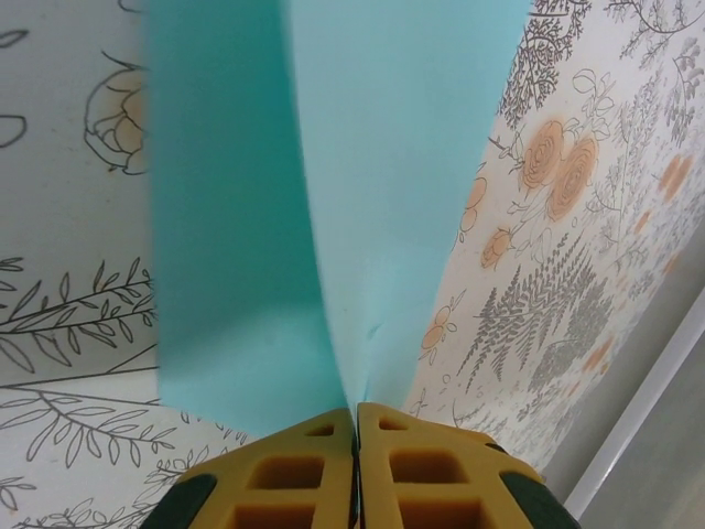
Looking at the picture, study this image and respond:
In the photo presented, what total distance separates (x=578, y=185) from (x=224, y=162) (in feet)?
0.60

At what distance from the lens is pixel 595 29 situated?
150mm

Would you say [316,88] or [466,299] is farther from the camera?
[466,299]

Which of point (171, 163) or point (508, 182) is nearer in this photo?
point (171, 163)

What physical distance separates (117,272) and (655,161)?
0.32m

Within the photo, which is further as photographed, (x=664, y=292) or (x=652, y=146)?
(x=664, y=292)

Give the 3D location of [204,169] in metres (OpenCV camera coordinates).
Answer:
(-0.026, -0.017, 0.079)

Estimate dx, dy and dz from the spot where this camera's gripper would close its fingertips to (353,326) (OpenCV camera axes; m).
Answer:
(0.000, -0.016, 0.037)

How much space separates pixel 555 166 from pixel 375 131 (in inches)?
4.35

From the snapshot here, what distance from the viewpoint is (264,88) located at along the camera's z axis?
0.260 feet

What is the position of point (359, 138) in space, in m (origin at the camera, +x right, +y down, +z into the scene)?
(0.003, -0.029, 0.100)

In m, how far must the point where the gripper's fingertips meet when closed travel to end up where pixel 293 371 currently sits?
0.03

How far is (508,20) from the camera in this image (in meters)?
0.12

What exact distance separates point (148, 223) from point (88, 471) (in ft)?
0.19

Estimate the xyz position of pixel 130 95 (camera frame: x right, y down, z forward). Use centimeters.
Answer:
(-3.3, -2.6, 6.6)

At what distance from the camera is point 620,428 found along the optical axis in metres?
0.64

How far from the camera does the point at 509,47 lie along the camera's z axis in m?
0.12

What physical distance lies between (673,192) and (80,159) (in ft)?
1.38

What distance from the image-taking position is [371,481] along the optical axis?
0.06 m

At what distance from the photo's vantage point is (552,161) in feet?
0.57

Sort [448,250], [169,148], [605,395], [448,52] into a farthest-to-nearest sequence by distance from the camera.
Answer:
[605,395] → [448,250] → [448,52] → [169,148]

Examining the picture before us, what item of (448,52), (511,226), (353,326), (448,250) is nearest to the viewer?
(448,52)

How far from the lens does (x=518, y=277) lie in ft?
0.68

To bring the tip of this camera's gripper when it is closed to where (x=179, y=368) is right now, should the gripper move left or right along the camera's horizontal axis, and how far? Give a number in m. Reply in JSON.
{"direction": "left", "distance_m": 0.040}

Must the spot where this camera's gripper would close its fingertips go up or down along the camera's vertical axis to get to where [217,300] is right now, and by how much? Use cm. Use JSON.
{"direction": "up", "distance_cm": 2.7}

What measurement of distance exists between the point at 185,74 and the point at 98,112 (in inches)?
0.58

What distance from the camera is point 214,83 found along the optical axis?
2.88 inches
